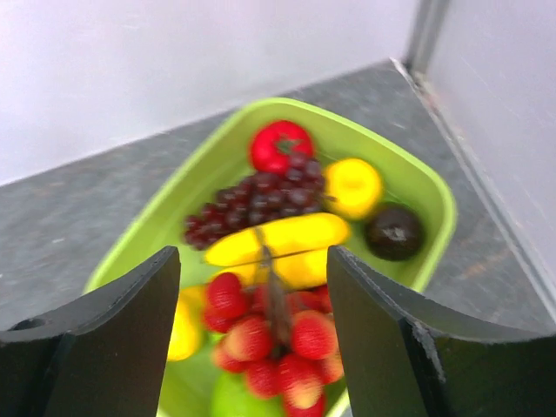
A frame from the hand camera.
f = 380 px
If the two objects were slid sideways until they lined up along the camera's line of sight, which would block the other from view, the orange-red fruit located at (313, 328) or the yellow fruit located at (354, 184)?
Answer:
the orange-red fruit
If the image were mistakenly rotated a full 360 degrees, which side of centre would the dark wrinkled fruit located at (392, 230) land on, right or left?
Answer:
right
